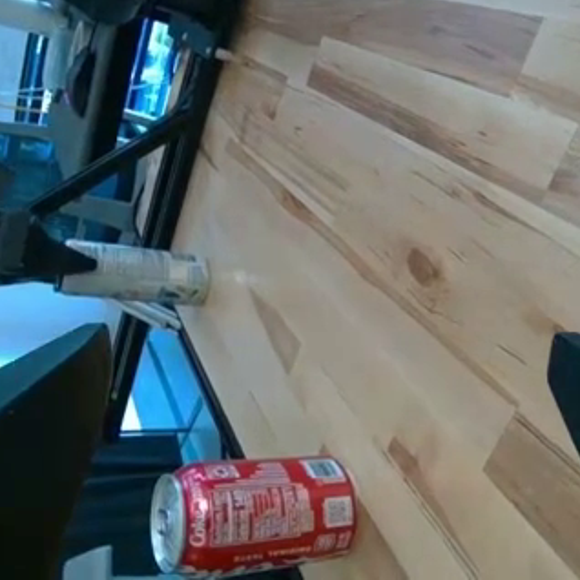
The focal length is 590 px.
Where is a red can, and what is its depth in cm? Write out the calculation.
Location: (250, 517)
Opposite edges: (153, 521), (355, 512)
Apparent size = sqrt((355 - 153)^2 + (521 - 512)^2) = 202 px
Actual size: about 12.9 cm
Depth = focal length * actual size / apparent size = 590 * 12.9 / 202 = 37.7 cm
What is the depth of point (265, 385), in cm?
52.2
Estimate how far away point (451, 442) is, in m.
0.33
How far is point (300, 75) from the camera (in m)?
0.54
